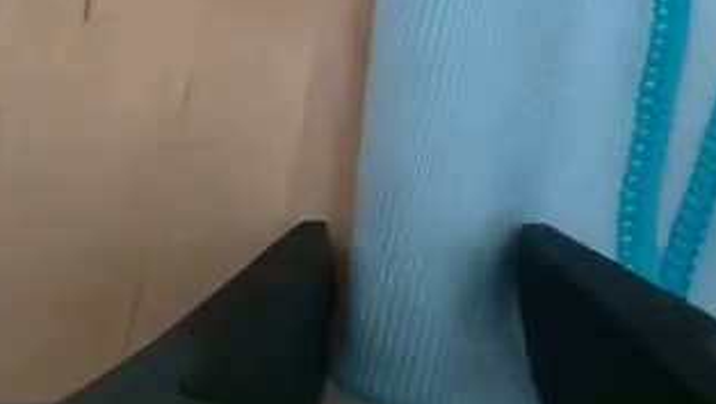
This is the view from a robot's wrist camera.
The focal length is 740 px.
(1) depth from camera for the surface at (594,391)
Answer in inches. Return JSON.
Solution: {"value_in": 3.1}
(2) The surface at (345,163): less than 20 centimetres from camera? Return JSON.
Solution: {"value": true}
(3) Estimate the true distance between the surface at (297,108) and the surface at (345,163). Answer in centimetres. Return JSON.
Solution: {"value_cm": 1.1}
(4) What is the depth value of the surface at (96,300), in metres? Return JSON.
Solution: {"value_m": 0.098}
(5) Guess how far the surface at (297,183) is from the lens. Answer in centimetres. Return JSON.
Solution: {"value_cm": 10.6}
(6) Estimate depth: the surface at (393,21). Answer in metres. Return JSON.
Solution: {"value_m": 0.102}
